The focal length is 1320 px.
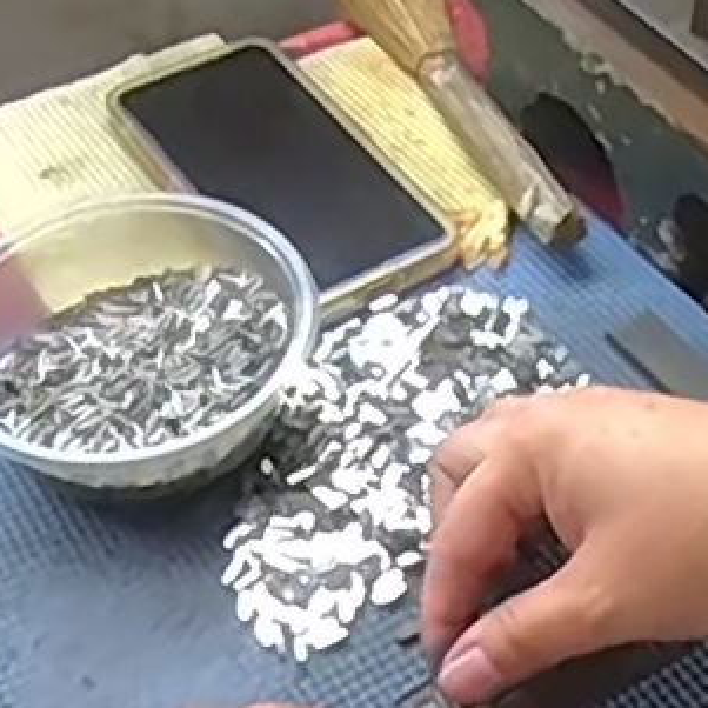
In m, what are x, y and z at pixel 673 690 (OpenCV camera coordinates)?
(0.089, 0.093, 0.364)

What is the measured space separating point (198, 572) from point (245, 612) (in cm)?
2.1

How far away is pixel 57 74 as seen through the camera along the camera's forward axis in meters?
0.749

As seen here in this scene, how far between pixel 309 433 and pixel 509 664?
0.372 ft

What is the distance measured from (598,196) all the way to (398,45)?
0.403 ft

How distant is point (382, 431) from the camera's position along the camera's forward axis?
41.9 centimetres

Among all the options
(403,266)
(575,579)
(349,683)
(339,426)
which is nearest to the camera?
(575,579)

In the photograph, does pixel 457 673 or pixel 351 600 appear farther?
pixel 351 600

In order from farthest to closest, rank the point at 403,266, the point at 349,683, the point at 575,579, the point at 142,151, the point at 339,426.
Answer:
the point at 142,151
the point at 403,266
the point at 339,426
the point at 349,683
the point at 575,579

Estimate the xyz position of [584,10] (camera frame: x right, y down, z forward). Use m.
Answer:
(0.082, -0.122, 0.474)

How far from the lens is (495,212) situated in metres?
0.495

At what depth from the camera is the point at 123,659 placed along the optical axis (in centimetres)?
37.8

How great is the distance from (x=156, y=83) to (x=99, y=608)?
0.246 m

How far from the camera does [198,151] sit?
52.6cm

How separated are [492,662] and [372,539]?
0.067m

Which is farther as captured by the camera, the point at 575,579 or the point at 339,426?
the point at 339,426

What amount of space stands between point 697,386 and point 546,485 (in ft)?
0.417

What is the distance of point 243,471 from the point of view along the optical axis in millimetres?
419

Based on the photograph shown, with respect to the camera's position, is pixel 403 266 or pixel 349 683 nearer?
pixel 349 683

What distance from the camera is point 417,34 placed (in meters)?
0.572

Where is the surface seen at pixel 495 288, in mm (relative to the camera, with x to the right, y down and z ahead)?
(51, -24, 474)

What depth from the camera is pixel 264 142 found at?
52.6cm

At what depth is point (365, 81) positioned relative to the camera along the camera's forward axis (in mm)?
568
